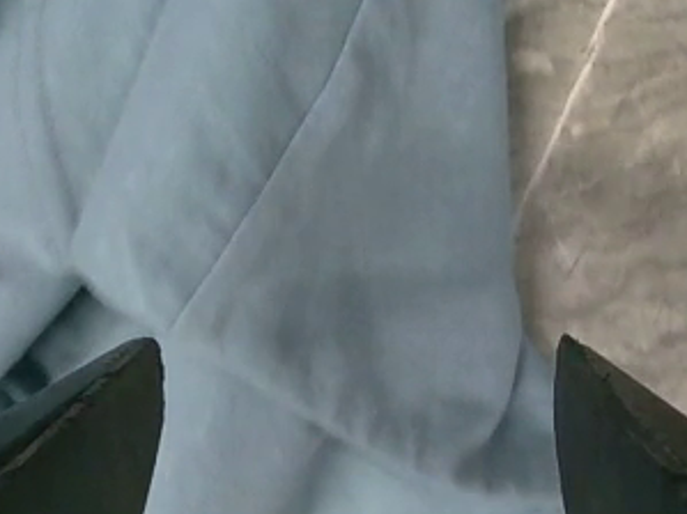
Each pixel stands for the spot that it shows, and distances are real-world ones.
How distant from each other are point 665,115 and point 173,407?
126 mm

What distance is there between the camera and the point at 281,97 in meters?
0.173

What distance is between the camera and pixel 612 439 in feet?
0.346

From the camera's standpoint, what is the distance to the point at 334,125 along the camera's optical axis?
0.178 metres

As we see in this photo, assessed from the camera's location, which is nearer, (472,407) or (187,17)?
(187,17)

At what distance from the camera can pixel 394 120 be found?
7.23 inches

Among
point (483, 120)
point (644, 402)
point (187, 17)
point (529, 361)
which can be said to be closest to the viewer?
point (644, 402)

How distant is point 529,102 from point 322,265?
0.205 ft

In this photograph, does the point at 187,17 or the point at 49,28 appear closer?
the point at 187,17

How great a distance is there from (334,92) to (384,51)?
0.044ft

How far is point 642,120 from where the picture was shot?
0.657 feet

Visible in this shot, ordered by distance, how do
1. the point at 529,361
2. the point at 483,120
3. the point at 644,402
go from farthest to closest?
the point at 529,361 → the point at 483,120 → the point at 644,402

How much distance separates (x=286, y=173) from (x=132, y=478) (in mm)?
67

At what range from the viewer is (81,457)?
112 mm

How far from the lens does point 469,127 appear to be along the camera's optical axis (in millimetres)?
192

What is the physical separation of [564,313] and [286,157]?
8.3cm

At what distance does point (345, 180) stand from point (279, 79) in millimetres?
24

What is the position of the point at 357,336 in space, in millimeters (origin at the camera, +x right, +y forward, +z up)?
(3, 190, -17)

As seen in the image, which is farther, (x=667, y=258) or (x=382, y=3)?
(x=667, y=258)

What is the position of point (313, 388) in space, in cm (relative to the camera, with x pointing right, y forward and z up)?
(-0.6, 18.8, -2.7)

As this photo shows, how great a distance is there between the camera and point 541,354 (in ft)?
0.721

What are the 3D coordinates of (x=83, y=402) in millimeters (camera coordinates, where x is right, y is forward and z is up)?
(-32, 114, -18)

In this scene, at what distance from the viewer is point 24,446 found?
9.9cm
